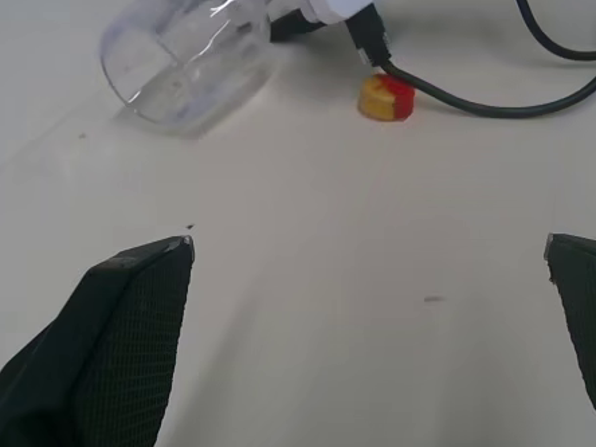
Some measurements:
camera proximity pixel x=505, y=163 vs pixel x=215, y=432:
Pixel x=215, y=432.
far object pixel x=163, y=151 vs pixel x=432, y=398:
Pixel x=163, y=151.
camera-to-pixel x=504, y=82 distance:
280 millimetres.
depth to pixel x=145, y=140:
281 millimetres.
